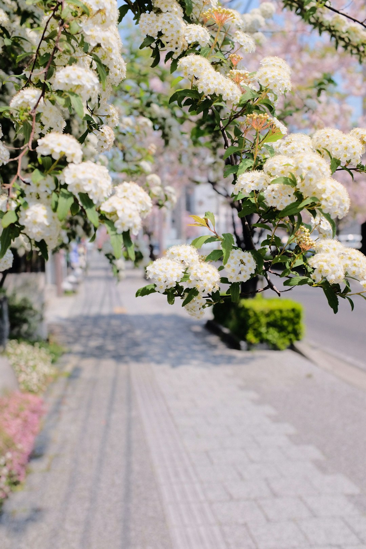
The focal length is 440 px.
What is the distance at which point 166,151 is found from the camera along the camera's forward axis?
774 centimetres

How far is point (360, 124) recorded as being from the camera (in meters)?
15.6

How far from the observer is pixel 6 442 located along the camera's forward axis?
174 inches

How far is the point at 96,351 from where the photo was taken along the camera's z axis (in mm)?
9734

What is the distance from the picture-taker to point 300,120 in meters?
9.16

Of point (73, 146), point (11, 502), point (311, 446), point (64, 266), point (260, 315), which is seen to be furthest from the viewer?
point (64, 266)

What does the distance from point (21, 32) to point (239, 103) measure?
2.21 m

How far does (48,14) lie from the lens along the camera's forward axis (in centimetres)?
166

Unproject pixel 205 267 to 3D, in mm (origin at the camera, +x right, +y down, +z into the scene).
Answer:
(89, -26, 1756)

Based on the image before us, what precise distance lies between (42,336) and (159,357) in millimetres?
2511

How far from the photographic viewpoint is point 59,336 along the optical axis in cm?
1109

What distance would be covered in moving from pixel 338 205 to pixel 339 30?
10.9 ft

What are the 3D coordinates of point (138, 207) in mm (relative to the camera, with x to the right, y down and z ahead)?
(-146, -220, 1455)

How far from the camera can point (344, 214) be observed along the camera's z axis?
1587 millimetres

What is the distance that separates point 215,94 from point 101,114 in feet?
1.72

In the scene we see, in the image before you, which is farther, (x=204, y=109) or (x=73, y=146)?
(x=204, y=109)

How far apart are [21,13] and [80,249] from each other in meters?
3.35

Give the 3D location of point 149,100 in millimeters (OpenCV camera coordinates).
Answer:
(-406, -2099, 5348)

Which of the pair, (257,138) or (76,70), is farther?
(257,138)

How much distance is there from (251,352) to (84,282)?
16.9 m

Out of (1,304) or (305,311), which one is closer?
(1,304)

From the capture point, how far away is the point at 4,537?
360cm

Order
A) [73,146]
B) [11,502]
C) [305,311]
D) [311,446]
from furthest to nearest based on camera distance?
[305,311], [311,446], [11,502], [73,146]
